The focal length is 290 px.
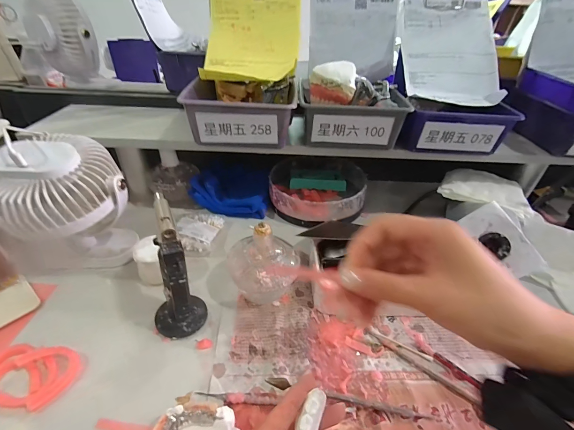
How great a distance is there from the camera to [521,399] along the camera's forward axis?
184 mm

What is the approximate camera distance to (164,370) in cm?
30.1

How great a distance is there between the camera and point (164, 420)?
0.801 ft

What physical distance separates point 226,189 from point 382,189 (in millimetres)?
348

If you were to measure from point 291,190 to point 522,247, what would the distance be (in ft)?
1.209

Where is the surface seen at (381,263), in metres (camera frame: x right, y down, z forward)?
(0.072, 0.038, 0.221)

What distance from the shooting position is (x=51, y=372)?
11.38 inches

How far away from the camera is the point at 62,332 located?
327 millimetres

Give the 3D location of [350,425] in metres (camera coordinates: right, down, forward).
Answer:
(0.061, 0.203, 0.268)

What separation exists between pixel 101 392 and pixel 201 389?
9.9 centimetres

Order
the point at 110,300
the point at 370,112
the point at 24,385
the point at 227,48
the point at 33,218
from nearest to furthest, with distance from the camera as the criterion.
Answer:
the point at 24,385 < the point at 33,218 < the point at 110,300 < the point at 370,112 < the point at 227,48

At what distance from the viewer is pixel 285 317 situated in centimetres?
35.8

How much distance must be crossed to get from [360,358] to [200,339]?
0.612 feet

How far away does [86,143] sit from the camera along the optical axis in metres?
0.378

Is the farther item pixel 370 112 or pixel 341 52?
pixel 341 52

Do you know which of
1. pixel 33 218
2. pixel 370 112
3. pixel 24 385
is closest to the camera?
pixel 24 385

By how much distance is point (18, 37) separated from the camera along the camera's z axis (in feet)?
2.252

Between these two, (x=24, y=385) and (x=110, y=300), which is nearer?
(x=24, y=385)

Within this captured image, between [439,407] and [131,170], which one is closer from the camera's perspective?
[439,407]

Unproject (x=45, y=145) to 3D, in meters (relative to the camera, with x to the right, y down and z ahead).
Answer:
(-0.295, -0.084, 0.353)

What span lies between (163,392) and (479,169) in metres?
0.629

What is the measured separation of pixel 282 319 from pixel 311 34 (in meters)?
0.486

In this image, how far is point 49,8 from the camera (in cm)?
56.2
